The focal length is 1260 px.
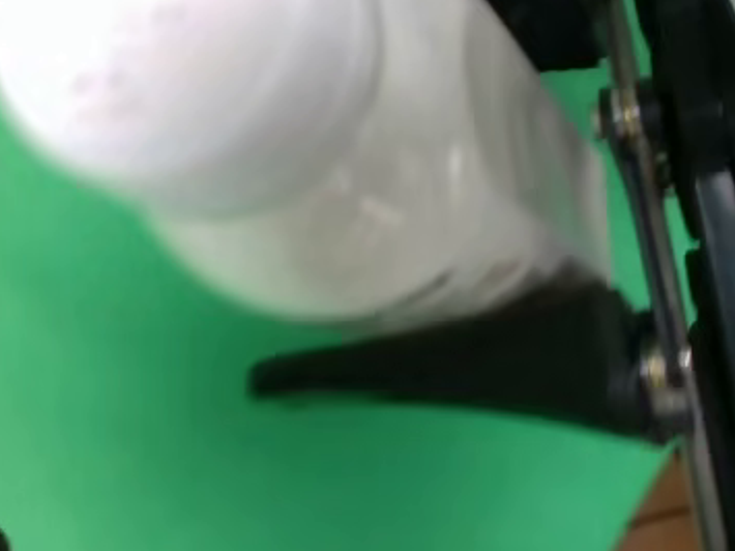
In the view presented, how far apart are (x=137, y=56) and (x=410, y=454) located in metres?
0.292

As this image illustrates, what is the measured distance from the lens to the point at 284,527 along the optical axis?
0.385m

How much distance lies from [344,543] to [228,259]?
0.247 meters

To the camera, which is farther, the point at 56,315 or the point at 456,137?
the point at 56,315

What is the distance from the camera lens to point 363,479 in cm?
39.9

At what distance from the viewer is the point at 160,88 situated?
0.427 ft

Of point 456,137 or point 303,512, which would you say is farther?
point 303,512

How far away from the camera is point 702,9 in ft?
0.588

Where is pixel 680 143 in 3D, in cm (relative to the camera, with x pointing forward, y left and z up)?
(18.5, -4.7, 2.0)

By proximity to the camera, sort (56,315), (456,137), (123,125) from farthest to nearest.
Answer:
(56,315), (456,137), (123,125)

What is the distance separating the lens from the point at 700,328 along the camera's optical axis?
0.643ft

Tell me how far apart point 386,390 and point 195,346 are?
184mm

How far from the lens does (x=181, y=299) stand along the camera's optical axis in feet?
1.250

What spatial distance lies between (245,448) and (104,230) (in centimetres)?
7.6

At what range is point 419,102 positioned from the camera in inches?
6.21

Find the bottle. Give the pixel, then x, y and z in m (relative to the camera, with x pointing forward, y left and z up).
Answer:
(290, 143), at (0.138, 0.008, 0.014)

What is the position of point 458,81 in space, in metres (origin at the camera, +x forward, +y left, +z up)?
(0.166, -0.012, 0.026)

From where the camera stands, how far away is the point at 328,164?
0.147 meters
